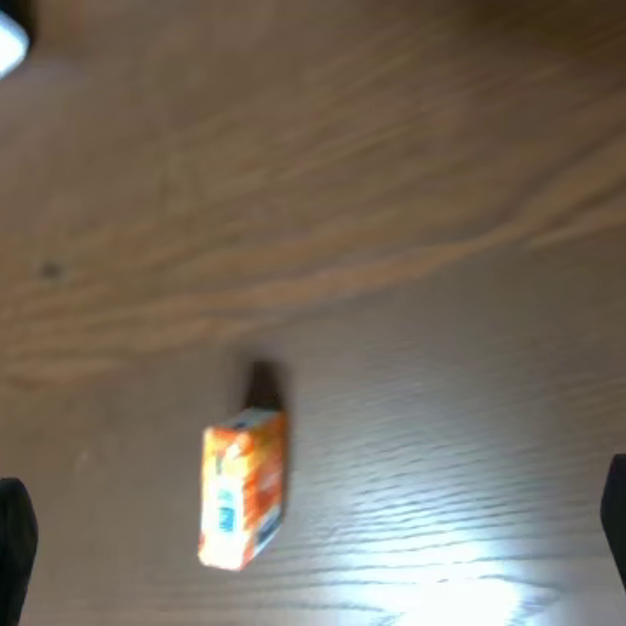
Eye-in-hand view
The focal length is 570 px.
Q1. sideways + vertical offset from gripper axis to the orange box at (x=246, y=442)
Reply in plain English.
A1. The alignment correction needed for the orange box at (x=246, y=442) in the end effector's frame is 3.1 centimetres left and 11.0 centimetres down.

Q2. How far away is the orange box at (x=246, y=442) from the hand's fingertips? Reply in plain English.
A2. Measured at the fingertips, my distance to the orange box at (x=246, y=442) is 19.8 centimetres.

